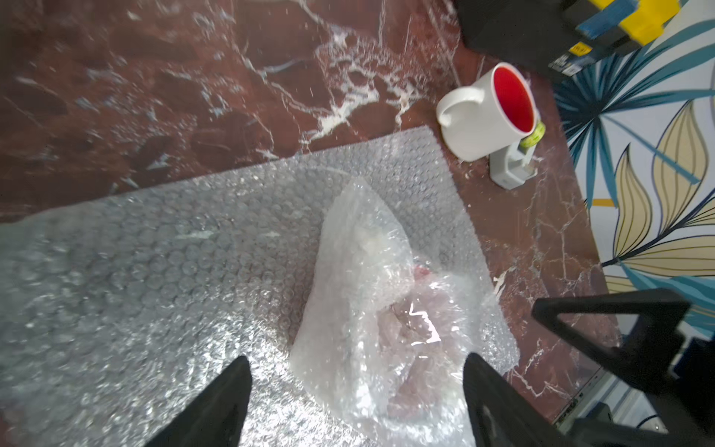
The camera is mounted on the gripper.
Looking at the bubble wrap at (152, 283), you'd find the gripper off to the right in this shot.
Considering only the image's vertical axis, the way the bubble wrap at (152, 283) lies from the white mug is down.
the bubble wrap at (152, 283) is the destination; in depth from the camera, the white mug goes closer
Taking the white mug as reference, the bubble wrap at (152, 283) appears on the left side in the photo.
